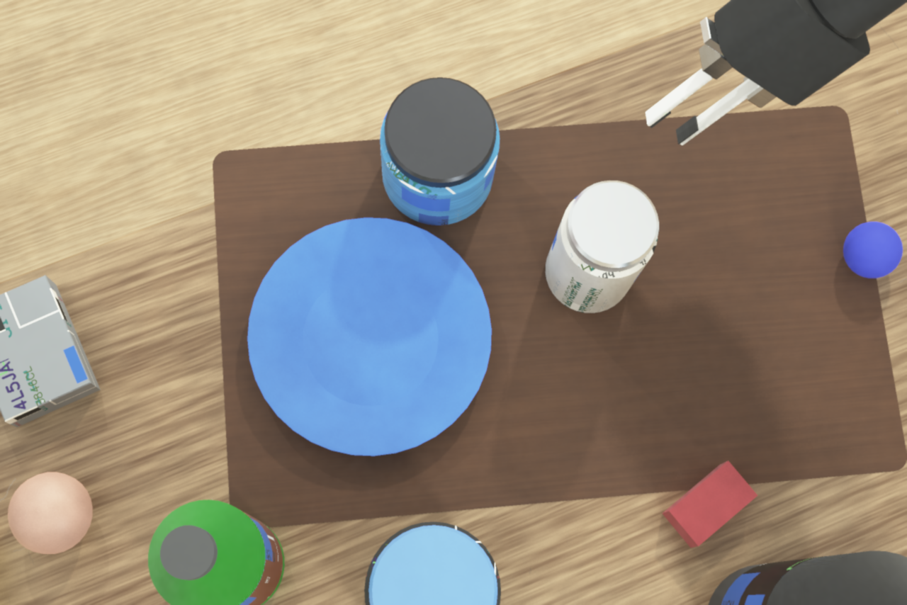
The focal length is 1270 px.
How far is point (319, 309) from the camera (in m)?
0.955
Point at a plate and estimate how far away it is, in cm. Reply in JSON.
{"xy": [369, 336], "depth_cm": 95.1}
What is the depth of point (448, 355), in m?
0.946
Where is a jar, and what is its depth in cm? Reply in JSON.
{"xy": [438, 151], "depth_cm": 88.8}
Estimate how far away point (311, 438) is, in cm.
91.6
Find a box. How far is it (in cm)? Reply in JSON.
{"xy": [39, 354], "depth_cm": 91.4}
